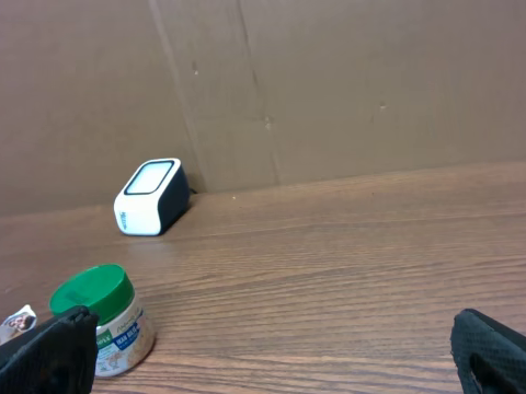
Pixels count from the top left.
| further back: the jar or the white barcode scanner | the white barcode scanner |
| width of the white barcode scanner in scene | 116mm |
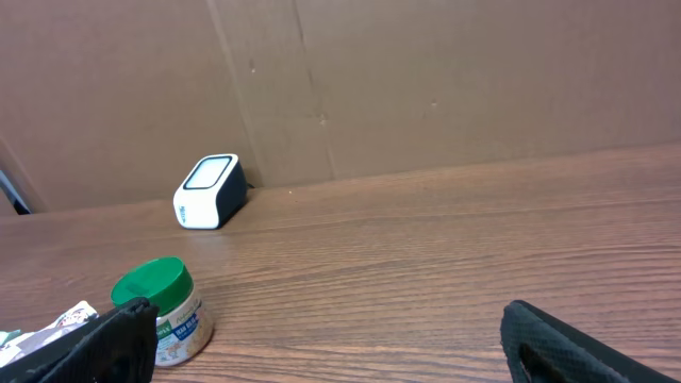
| further back: the white barcode scanner or the jar | the white barcode scanner |
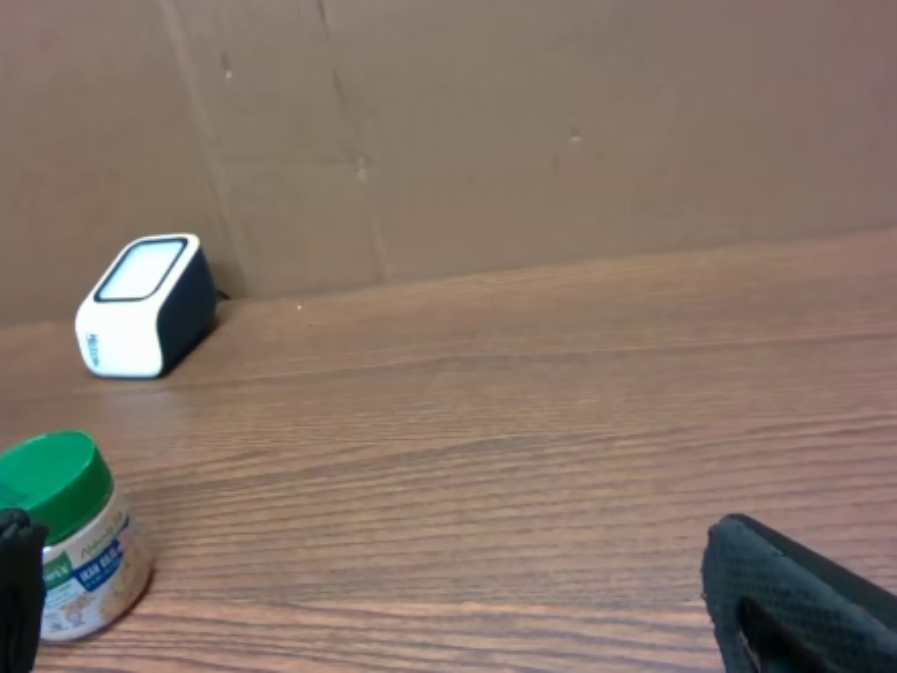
| further back: the label at pixel (94, 563) or the white barcode scanner | the white barcode scanner |
